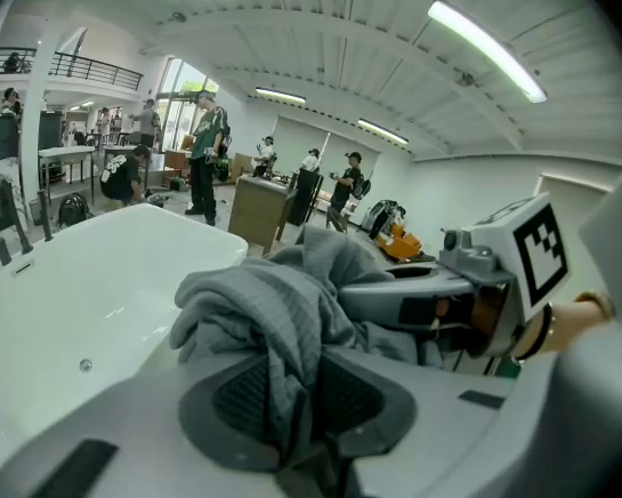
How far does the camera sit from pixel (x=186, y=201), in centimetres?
about 240.8 centimetres

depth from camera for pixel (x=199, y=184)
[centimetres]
about 190.4 centimetres

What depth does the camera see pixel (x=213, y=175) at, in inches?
about 75.9 inches

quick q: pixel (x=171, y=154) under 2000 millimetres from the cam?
no

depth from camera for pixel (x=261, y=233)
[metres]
about 1.542 metres

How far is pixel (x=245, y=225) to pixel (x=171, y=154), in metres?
about 2.936 metres

